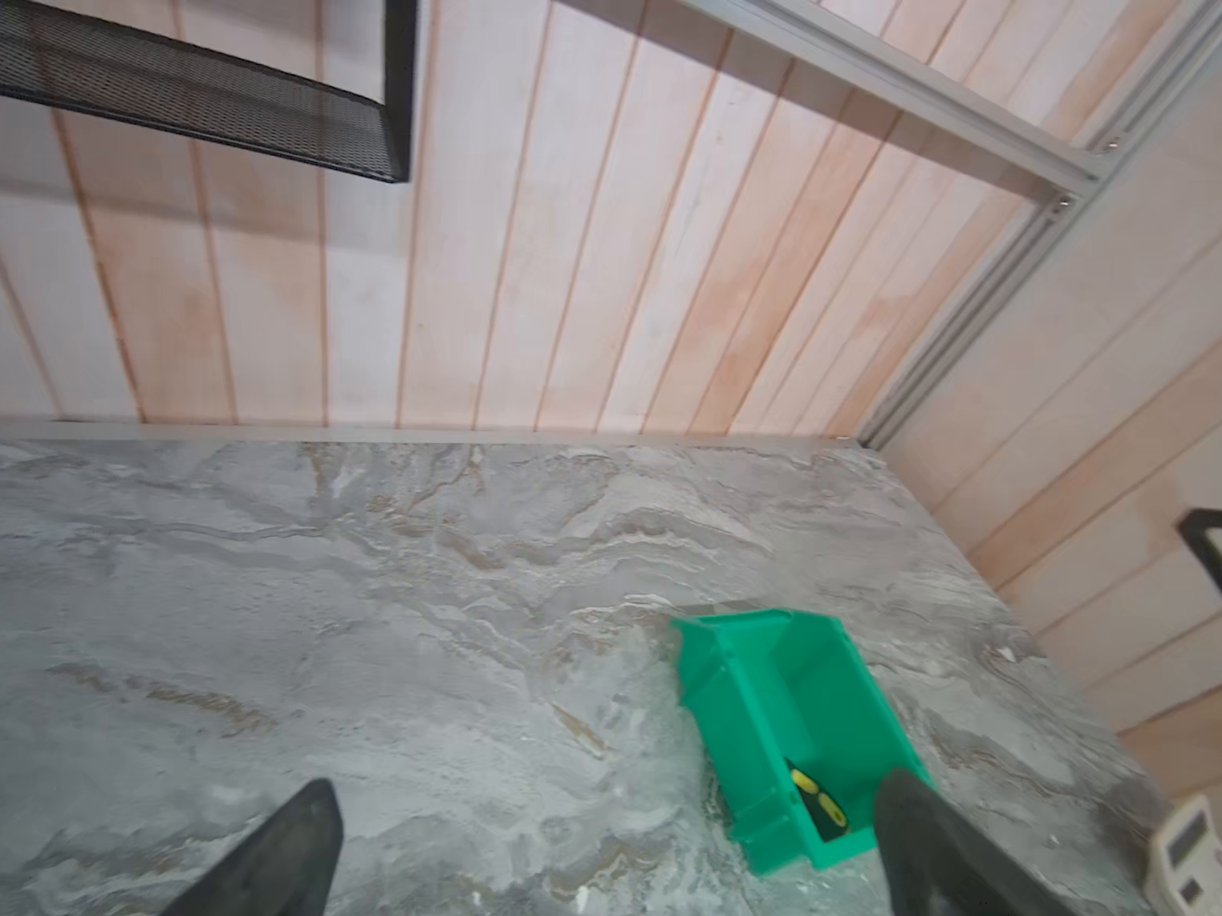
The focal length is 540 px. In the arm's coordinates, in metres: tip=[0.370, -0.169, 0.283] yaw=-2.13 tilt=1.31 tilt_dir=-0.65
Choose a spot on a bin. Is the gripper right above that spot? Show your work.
Bin: at (749, 723)
Where the gripper would land: below the image
Error right in the image ≈ 0.165 m
Error up in the image ≈ 0.129 m
Image right, in the arm's axes = (cos(yaw), sin(yaw)) = (cos(-2.13), sin(-2.13)) = (-0.531, -0.848)
Image up, in the arm's axes = (-sin(yaw), cos(yaw)) = (0.848, -0.531)
Move = error right × image right + error up × image up = 0.165 × (-0.531, -0.848) + 0.129 × (0.848, -0.531) = (0.022, -0.208) m
Goal = tip + move = (0.370, -0.169) + (0.022, -0.208) = (0.392, -0.377) m
Distance to move = √(0.022² + (-0.208)²) = 0.209 m
Lined up (within 0.02 m)? 0.209 ≥ 0.02, so no
